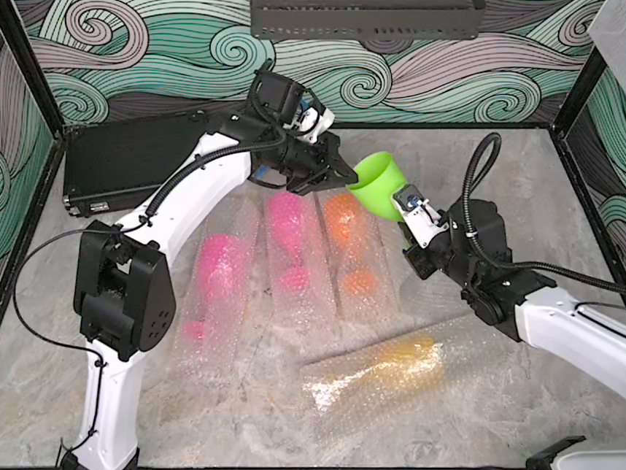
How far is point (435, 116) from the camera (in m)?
1.257
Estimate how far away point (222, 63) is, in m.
1.160
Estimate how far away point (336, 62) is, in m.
1.133
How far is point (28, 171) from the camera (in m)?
1.155
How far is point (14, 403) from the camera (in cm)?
84.0
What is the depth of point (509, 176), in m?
1.143
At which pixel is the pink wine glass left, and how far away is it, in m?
(223, 257), 0.915 m
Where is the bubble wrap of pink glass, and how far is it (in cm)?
(216, 331), 84.5 cm
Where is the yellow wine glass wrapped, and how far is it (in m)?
(417, 362), 0.794 m
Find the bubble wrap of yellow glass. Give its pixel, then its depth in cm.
(459, 372), 80.3 cm
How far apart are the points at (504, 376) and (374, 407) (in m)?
0.240
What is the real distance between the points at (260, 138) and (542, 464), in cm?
53.2
